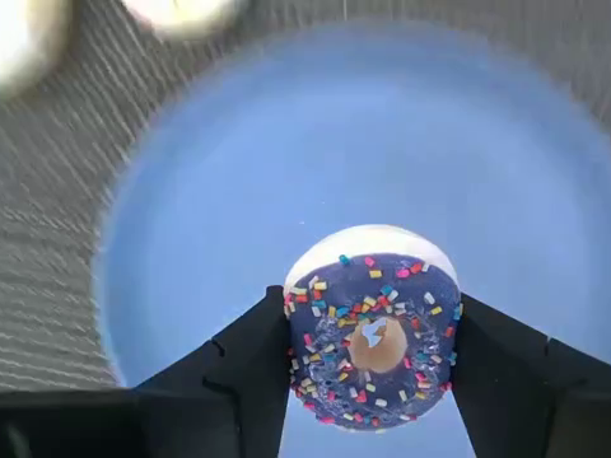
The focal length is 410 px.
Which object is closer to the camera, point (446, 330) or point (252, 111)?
point (446, 330)

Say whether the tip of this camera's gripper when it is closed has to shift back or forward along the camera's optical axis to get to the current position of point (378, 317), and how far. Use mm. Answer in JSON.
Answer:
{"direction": "back", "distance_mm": 24}

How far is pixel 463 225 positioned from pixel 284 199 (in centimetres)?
7.1

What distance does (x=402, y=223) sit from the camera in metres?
0.161

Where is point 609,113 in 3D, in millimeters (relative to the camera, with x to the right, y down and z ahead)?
(109, -41, 142)

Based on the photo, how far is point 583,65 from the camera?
0.139 metres

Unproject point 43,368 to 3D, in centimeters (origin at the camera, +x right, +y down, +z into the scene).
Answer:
(-12.7, 6.8, 20.5)

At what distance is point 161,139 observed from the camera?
144mm

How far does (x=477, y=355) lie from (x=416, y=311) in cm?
1.4

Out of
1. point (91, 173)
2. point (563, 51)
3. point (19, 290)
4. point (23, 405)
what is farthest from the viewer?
point (19, 290)

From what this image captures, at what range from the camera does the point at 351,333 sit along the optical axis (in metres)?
0.086

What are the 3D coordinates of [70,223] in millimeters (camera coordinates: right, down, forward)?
(-100, -2, 181)

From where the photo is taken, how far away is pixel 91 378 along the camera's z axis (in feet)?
0.668

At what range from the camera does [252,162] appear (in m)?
0.159

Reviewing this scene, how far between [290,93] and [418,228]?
2.74 inches

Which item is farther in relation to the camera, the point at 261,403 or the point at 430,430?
the point at 430,430

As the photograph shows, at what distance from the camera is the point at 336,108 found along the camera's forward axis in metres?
0.147

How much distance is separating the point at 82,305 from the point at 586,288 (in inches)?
8.36

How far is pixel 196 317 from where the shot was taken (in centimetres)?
17.9

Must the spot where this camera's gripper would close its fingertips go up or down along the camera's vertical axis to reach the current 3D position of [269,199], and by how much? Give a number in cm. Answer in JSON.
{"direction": "up", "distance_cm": 3.1}

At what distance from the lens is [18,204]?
0.182m

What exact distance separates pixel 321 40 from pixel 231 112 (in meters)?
0.040

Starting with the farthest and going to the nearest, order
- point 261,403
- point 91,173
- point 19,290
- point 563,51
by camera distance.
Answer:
point 19,290 > point 91,173 > point 563,51 > point 261,403

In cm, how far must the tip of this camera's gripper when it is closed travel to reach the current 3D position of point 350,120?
7.1

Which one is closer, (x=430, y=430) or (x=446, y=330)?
(x=446, y=330)

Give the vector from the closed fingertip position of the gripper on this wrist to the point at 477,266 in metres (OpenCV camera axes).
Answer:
(0.053, -0.005, 0.053)

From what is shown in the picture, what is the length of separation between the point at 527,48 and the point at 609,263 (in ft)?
0.271
